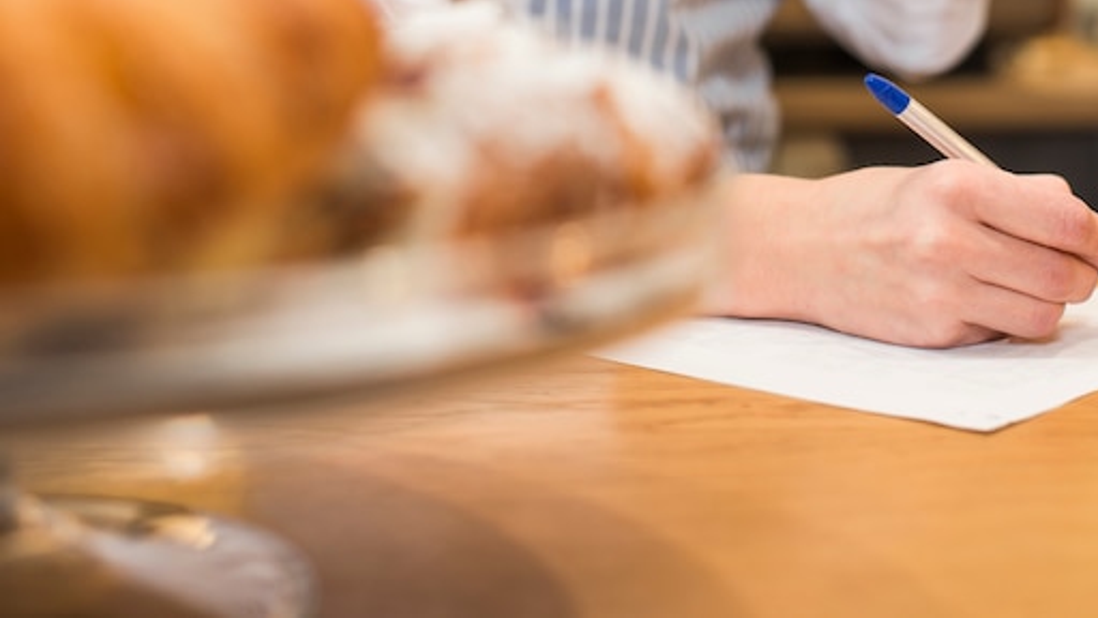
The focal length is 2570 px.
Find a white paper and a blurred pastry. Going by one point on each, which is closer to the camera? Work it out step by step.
White paper: at (946, 372), depth ≈ 94.1 cm
Blurred pastry: at (532, 121), depth ≈ 65.1 cm
Depths: 65.1 < 94.1
Answer: blurred pastry
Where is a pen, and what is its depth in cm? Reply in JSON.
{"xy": [961, 151], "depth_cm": 103.2}
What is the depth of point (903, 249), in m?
0.980
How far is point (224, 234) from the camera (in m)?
0.601
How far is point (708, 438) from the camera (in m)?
0.856
